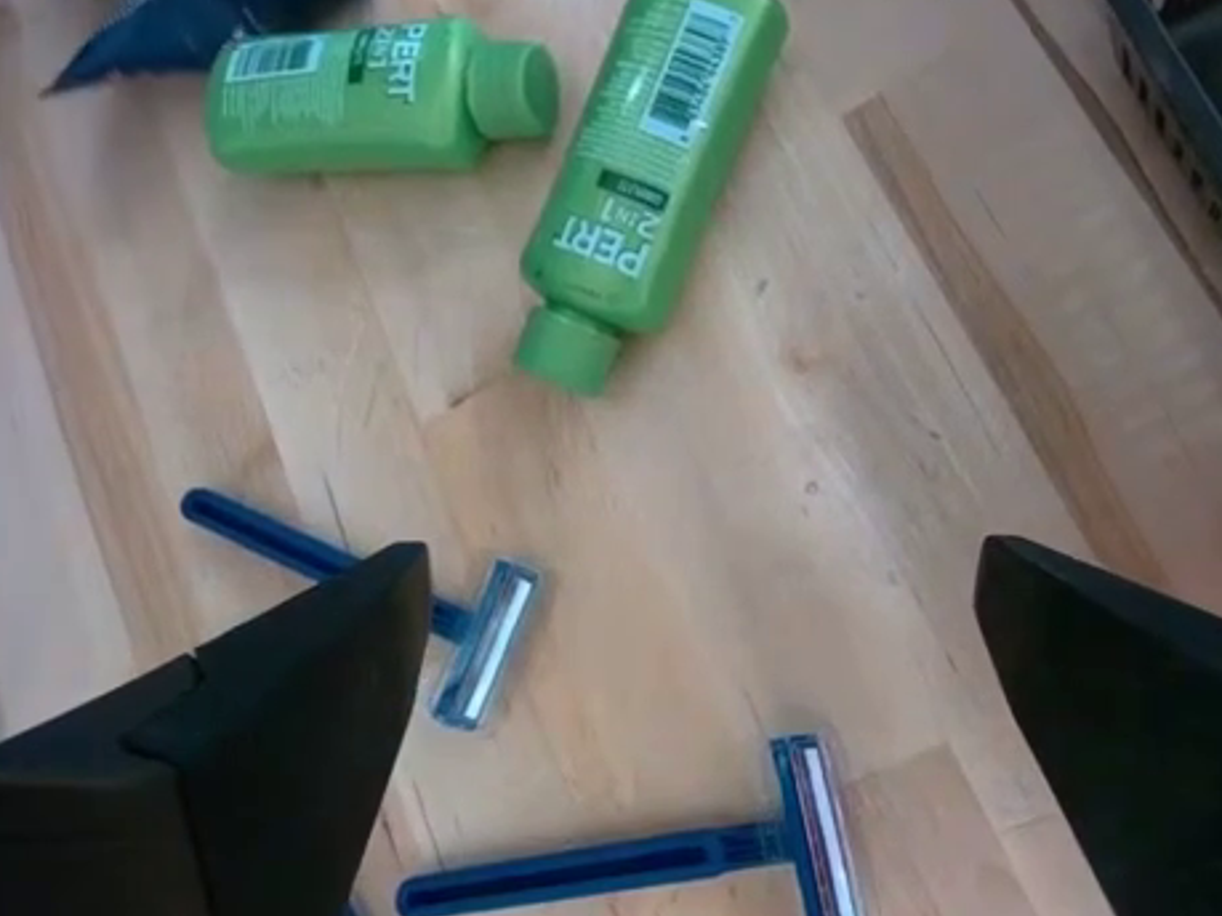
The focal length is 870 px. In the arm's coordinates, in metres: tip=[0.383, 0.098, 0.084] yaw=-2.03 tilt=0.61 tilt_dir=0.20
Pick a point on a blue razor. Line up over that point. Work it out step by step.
Blue razor: pixel (483, 629)
Where the gripper would land: (855, 567)
Gap right in the image ≈ -0.084 m
Gap up in the image ≈ -0.015 m
Image right, in the arm's axes = (cos(yaw), sin(yaw)) = (cos(-2.03), sin(-2.03)) = (-0.443, -0.896)
Image up, in the arm's axes = (-sin(yaw), cos(yaw)) = (0.896, -0.443)
Move = gap right × image right + gap up × image up = -0.084 × (-0.443, -0.896) + (-0.015) × (0.896, -0.443) = (0.024, 0.082) m
New position = tip + move = (0.383, 0.098) + (0.024, 0.082) = (0.407, 0.180) m
Length of the move = √(0.024² + 0.082²) = 0.085 m
Lined up to begin with (within 0.02 m)? 0.085 ≥ 0.02, so no
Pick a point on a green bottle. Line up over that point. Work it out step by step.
Green bottle: pixel (390, 97)
Where the gripper would land: (855, 567)
Gap right in the image ≈ -0.105 m
Gap up in the image ≈ 0.115 m
Image right, in the arm's axes = (cos(yaw), sin(yaw)) = (cos(-2.03), sin(-2.03)) = (-0.443, -0.896)
Image up, in the arm's axes = (-sin(yaw), cos(yaw)) = (0.896, -0.443)
Move = gap right × image right + gap up × image up = -0.105 × (-0.443, -0.896) + 0.115 × (0.896, -0.443) = (0.150, 0.043) m
New position = tip + move = (0.383, 0.098) + (0.150, 0.043) = (0.533, 0.141) m
Length of the move = √(0.150² + 0.043²) = 0.156 m
Lined up to begin with (within 0.02 m)? 0.156 ≥ 0.02, so no
